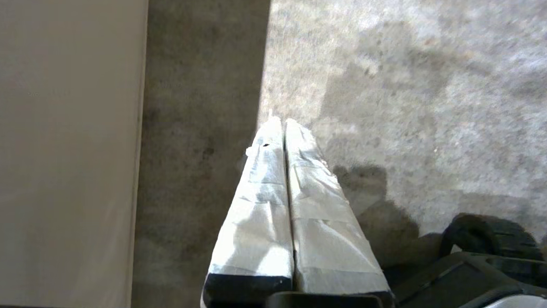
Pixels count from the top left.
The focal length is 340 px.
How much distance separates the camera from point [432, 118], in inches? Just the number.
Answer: 20.6
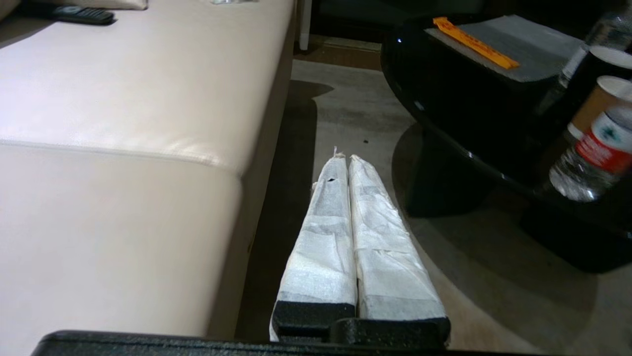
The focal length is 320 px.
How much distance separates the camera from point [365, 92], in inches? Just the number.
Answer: 57.0
